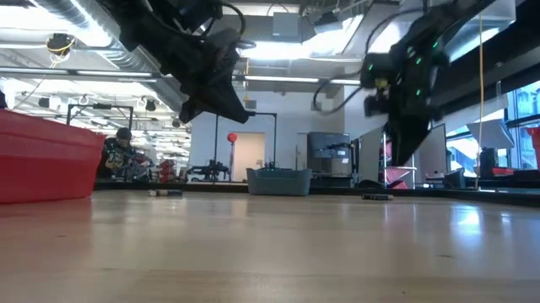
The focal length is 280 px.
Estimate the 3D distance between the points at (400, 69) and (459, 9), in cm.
12.8
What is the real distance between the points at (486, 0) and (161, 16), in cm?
53.0
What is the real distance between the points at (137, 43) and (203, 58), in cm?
15.0
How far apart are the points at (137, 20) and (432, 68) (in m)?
0.490
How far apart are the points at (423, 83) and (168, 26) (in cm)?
43.3
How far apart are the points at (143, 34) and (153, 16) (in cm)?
3.1
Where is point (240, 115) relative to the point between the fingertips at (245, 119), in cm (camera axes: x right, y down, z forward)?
-0.7, -0.5, -1.0
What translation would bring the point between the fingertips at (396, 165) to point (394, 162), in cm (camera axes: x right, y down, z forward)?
0.4, -0.5, 1.9
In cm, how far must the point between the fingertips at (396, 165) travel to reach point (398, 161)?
2.4
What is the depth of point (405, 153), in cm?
48.0
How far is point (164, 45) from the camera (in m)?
0.390
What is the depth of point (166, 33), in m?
0.391
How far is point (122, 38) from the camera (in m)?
0.394
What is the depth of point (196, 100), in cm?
42.5
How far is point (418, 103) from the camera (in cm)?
42.4
